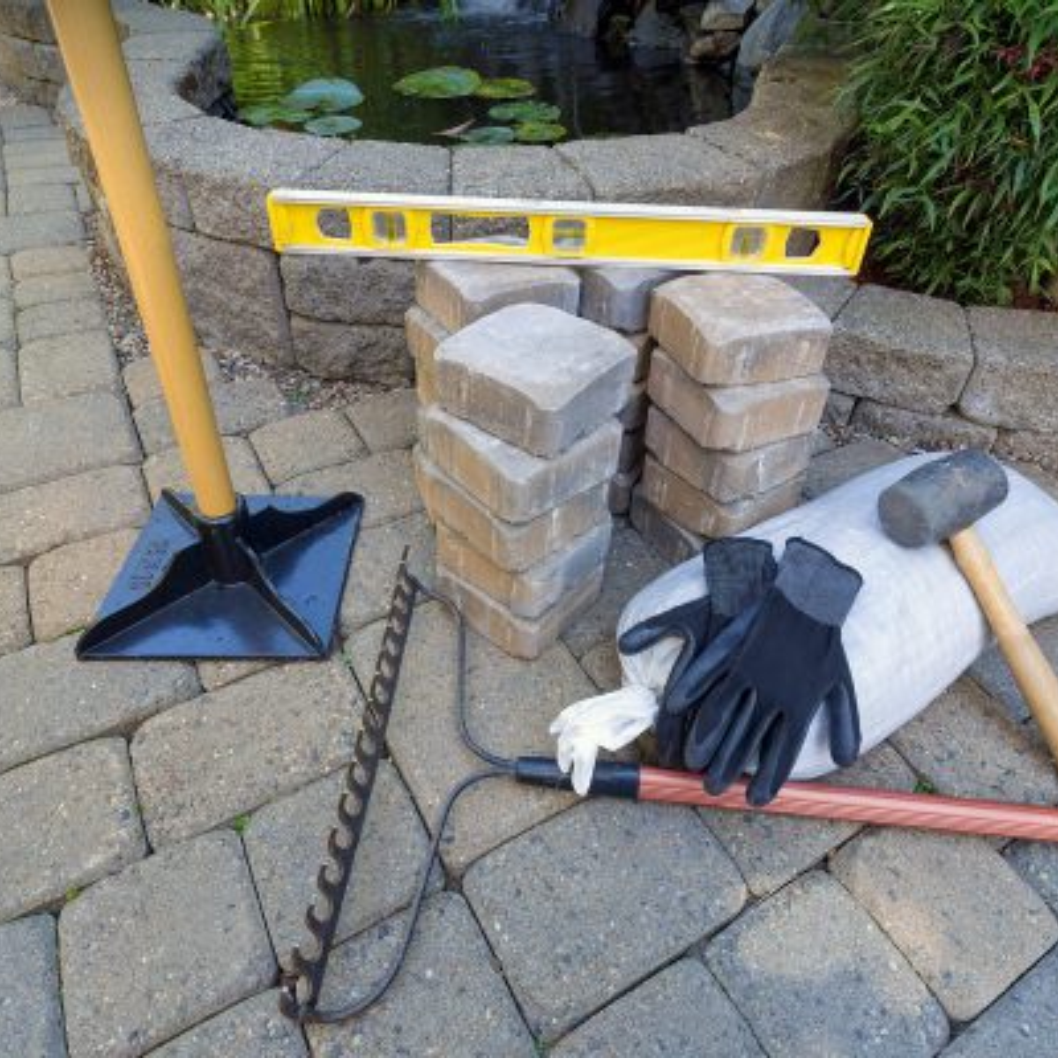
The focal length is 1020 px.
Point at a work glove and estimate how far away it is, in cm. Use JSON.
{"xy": [773, 678], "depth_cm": 78.9}
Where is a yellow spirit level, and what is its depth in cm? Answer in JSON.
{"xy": [569, 231], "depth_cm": 95.0}
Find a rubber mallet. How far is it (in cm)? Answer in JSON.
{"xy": [953, 522], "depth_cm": 88.3}
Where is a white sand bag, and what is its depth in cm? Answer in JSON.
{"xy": [884, 617], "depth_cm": 85.2}
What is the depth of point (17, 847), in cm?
81.1
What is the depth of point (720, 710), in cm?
79.2
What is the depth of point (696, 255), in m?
0.952
